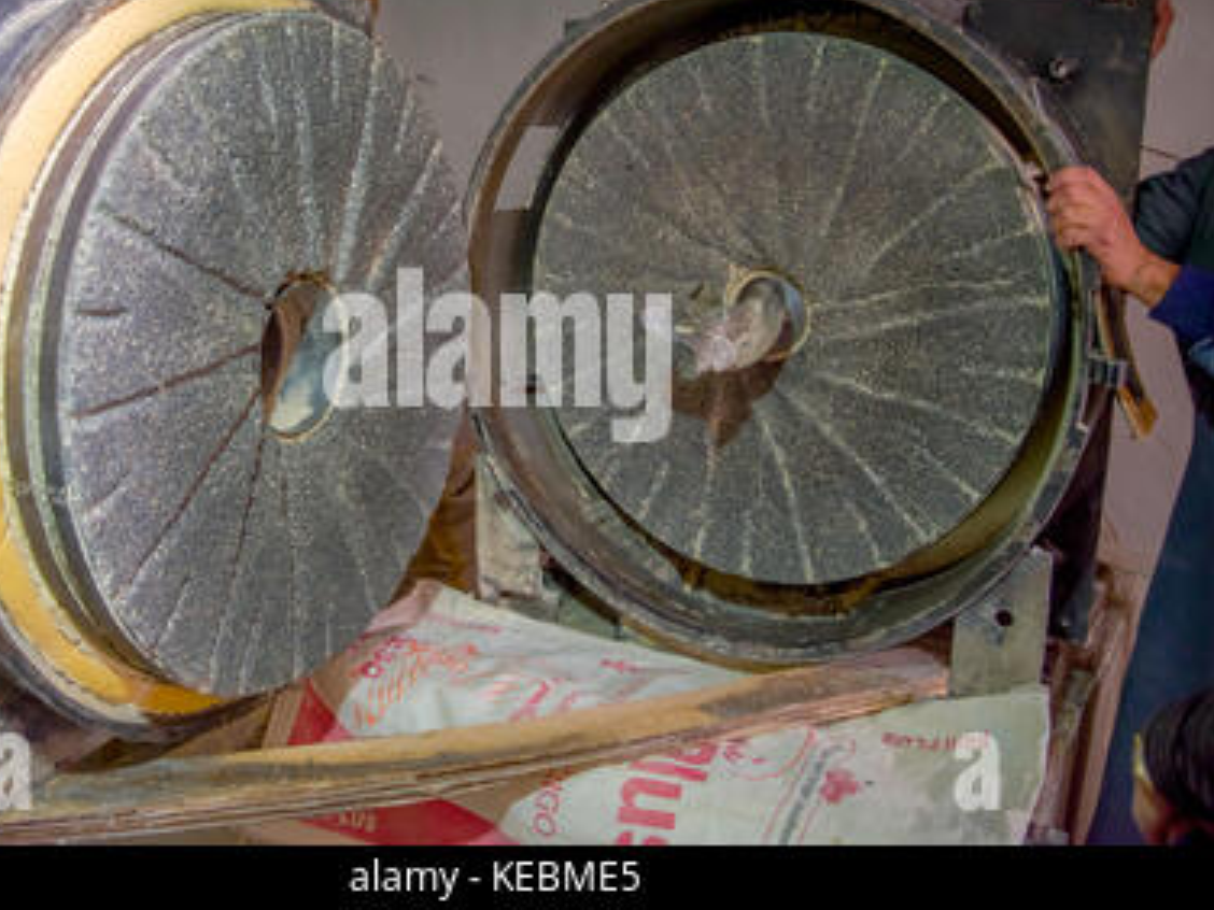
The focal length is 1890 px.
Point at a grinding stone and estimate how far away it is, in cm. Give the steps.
Position in the image: (192, 350)
Edge pixels: (211, 692), (276, 14)
Span in pixels = √((276 − 211)² + (692 − 14)²) = 681 px
True span ≈ 57.2 cm
Distance from the camera = focal length × true span ÷ span in pixels = 1890 × 57.2 ÷ 681 = 158.7 cm
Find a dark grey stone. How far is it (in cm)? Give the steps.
Position in the image: (863, 279)
Edge pixels: (747, 40), (883, 569)
Span in pixels = √((883 − 747)² + (569 − 40)²) = 546 px
True span ≈ 54.2 cm
Distance from the camera = focal length × true span ÷ span in pixels = 1890 × 54.2 ÷ 546 = 187.6 cm
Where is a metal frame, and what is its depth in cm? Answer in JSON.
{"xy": [553, 459], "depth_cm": 209.6}
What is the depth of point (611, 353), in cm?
202.6
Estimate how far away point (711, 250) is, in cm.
194.5
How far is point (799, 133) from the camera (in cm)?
186.5
